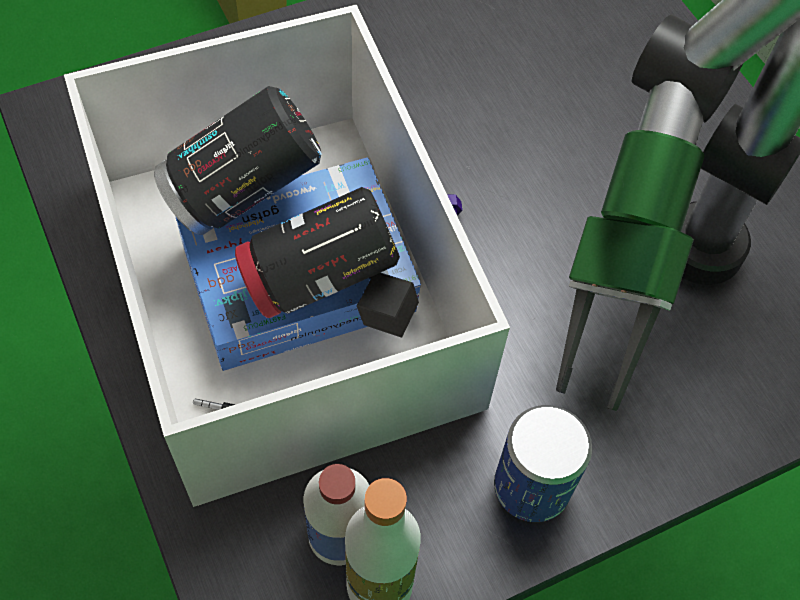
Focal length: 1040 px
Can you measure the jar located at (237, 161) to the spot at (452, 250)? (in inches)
~8.4 inches
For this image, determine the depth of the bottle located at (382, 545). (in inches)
About 31.0 inches.
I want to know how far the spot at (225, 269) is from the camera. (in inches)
Depth: 40.4 inches.
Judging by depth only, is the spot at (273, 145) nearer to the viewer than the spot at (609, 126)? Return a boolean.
True
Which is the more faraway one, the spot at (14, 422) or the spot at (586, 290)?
The spot at (14, 422), it's more distant.
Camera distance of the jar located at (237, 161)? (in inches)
I'd say 37.9 inches.
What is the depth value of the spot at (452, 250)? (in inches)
I'd estimate 38.0 inches.
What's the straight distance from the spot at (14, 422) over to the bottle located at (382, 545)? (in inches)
It comes to 56.4 inches.
